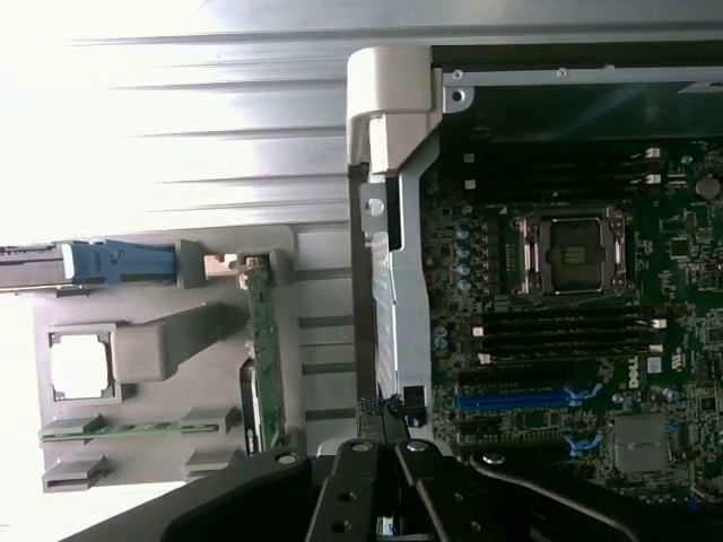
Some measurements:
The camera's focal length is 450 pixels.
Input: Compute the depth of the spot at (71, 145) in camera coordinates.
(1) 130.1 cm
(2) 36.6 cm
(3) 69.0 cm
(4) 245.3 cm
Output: (2)
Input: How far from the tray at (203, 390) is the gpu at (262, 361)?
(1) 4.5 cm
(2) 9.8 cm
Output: (2)
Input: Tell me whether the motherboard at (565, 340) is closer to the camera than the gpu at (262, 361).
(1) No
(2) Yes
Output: (1)
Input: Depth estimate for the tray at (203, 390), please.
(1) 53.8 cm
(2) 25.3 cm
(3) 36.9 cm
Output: (3)
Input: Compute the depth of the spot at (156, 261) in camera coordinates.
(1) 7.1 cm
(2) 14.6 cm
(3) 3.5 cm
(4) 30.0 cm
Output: (4)
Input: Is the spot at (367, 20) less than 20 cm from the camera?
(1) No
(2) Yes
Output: (1)
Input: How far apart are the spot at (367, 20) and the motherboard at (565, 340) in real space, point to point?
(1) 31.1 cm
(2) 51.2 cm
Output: (1)
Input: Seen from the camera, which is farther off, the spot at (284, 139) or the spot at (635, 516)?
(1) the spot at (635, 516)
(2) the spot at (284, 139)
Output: (2)
